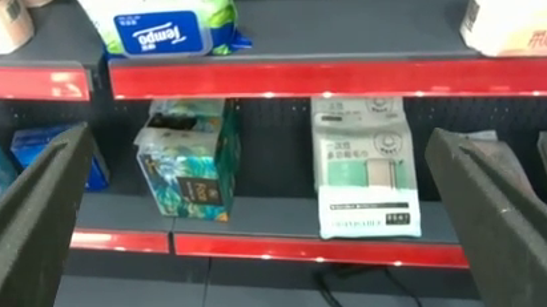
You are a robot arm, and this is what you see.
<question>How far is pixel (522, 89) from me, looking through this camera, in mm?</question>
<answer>514mm</answer>
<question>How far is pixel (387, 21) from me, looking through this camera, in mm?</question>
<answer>552mm</answer>
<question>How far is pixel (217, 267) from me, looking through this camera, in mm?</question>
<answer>1093mm</answer>
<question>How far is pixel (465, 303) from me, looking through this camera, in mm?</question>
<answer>1094mm</answer>
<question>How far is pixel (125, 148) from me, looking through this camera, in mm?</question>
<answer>920mm</answer>
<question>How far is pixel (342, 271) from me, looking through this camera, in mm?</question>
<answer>1123mm</answer>
